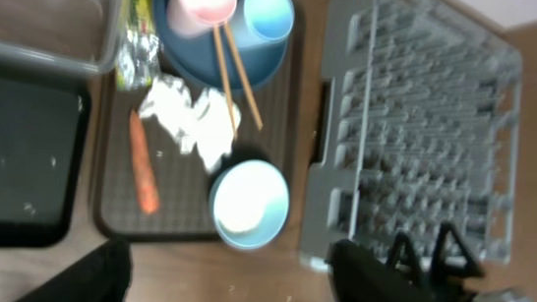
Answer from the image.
Measured only along the gripper's pointing direction, how far away from the fingertips is the bowl at (250, 197)? -> Roughly 32.8 cm
What lateral correction lines the TCP up with the bowl at (250, 197)? -> 3.1 cm right
